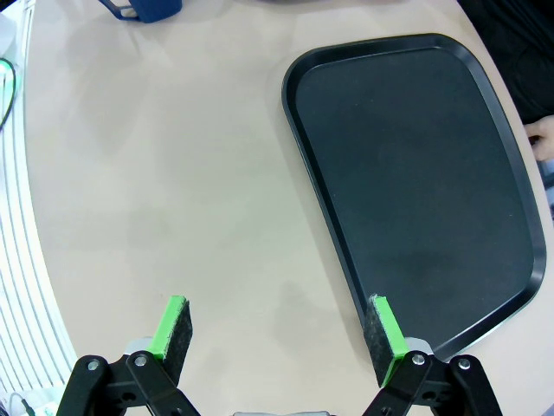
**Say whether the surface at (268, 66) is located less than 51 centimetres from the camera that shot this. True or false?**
True

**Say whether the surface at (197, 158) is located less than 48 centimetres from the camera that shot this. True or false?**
True

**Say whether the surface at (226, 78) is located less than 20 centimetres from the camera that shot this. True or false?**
False

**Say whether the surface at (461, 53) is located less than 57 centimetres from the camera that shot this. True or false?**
True

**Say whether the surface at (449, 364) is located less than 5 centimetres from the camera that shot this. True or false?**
False

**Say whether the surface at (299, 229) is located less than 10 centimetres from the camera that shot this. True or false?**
False

